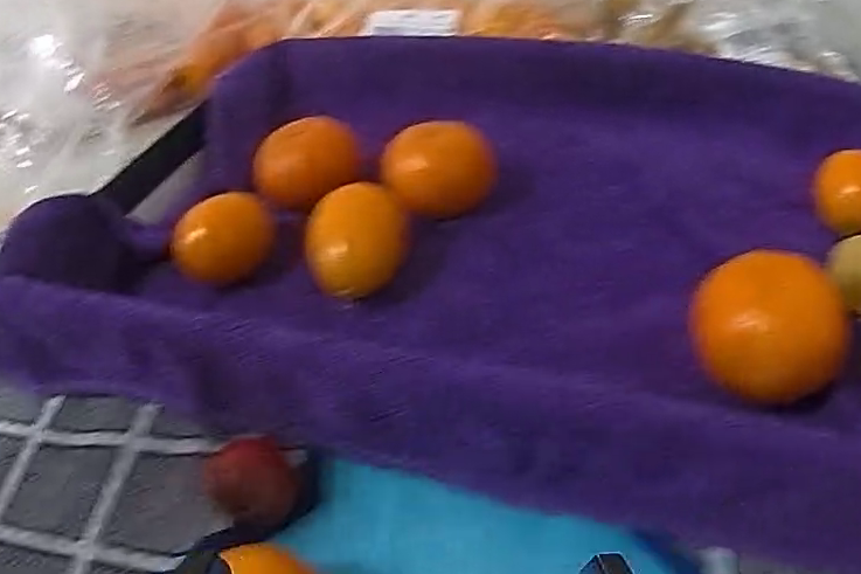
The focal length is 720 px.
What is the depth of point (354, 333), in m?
0.222
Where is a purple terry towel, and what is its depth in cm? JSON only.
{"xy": [612, 196], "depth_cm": 25.3}
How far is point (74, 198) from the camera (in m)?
0.244
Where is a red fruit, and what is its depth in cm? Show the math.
Position in the image: (249, 476)
Opposite edges: (225, 446), (283, 523)
Apparent size = √((283 − 225)² + (523 − 446)²) = 96 px
Real size ≈ 2.4 cm
Distance = focal length × real size ÷ apparent size = 720 × 2.4 ÷ 96 = 18.0 cm
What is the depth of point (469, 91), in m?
0.308
